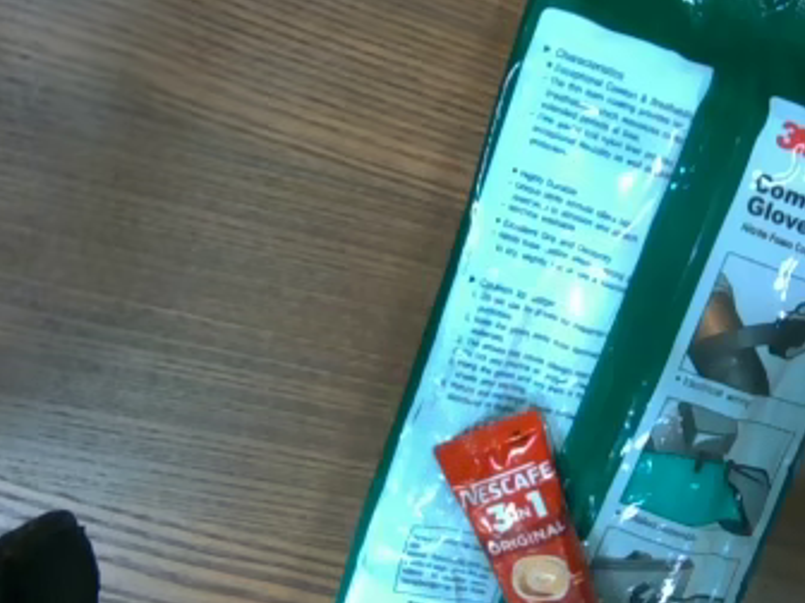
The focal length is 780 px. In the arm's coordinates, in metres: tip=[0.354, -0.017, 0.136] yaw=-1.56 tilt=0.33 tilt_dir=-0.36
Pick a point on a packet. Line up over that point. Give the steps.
Packet: at (494, 458)
Spot straight below the gripper: (438, 326)
Error right in the picture: about 0.017 m
Error up in the picture: about -0.040 m
Picture right, in the arm's axes = (cos(yaw), sin(yaw)) = (cos(-1.56), sin(-1.56)) = (0.011, -1.000)
Picture up, in the arm's axes = (-sin(yaw), cos(yaw)) = (1.000, 0.011)
Move = error right * picture right + error up * picture up = 0.017 * (0.011, -1.000) + (-0.040) * (1.000, 0.011) = (-0.040, -0.017) m
New position = tip + move = (0.354, -0.017) + (-0.040, -0.017) = (0.314, -0.034) m
Length of the move = sqrt((-0.040)^2 + (-0.017)^2) = 0.043 m
Lined up to begin with (within 0.02 m)? 0.043 >= 0.02, so no
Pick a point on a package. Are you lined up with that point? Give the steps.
Package: at (729, 84)
Spot straight below the gripper: (438, 326)
Error right in the picture: about 0.083 m
Error up in the picture: about 0.071 m
Picture right, in the arm's axes = (cos(yaw), sin(yaw)) = (cos(-1.56), sin(-1.56)) = (0.011, -1.000)
Picture up, in the arm's axes = (-sin(yaw), cos(yaw)) = (1.000, 0.011)
Move = error right * picture right + error up * picture up = 0.083 * (0.011, -1.000) + 0.071 * (1.000, 0.011) = (0.072, -0.082) m
New position = tip + move = (0.354, -0.017) + (0.072, -0.082) = (0.426, -0.099) m
Length of the move = sqrt(0.072^2 + (-0.082)^2) = 0.109 m
Lined up (within 0.02 m)? 0.109 >= 0.02, so no
